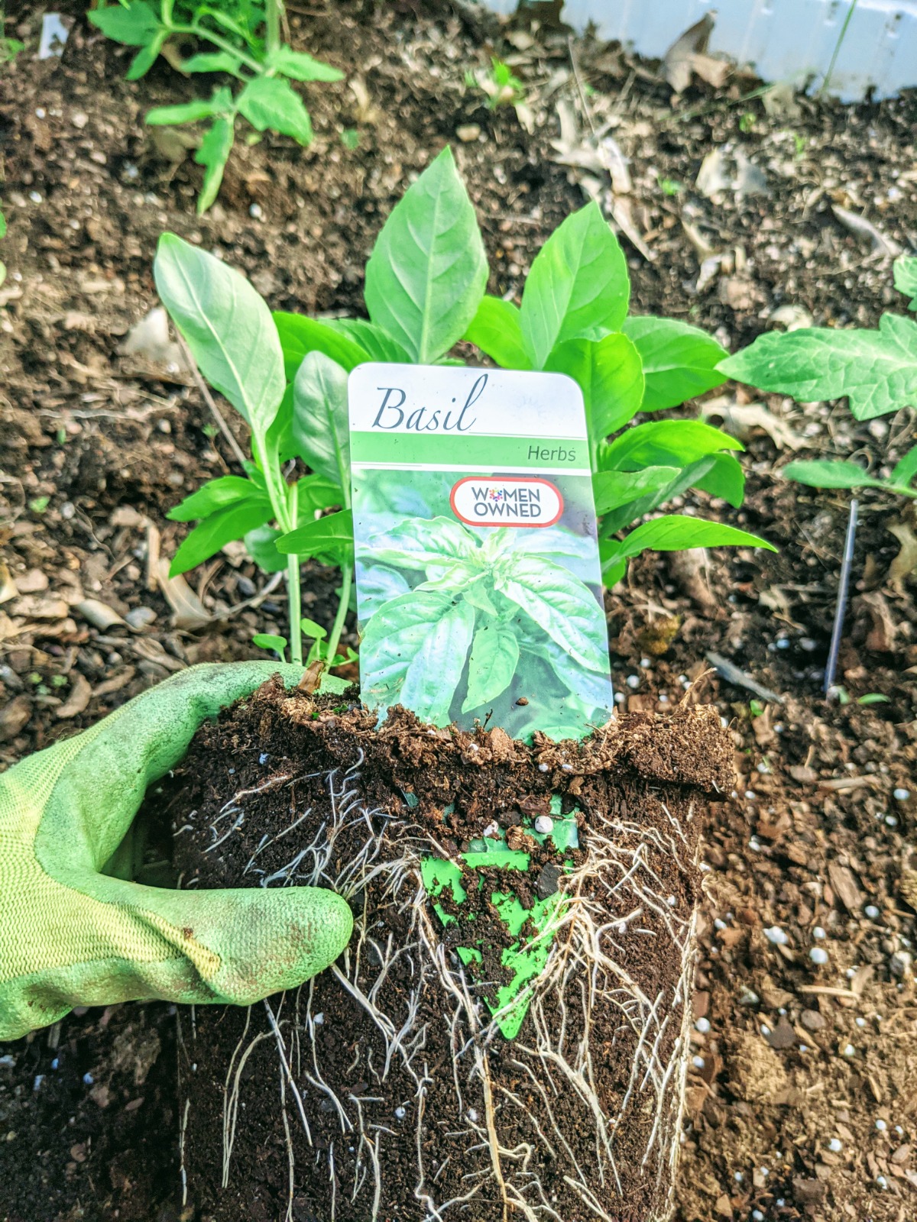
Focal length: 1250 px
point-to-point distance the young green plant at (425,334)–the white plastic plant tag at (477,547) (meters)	0.061
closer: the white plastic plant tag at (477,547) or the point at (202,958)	point at (202,958)
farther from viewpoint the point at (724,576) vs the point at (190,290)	point at (724,576)
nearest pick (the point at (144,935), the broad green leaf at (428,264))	point at (144,935)
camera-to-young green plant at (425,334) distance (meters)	0.294
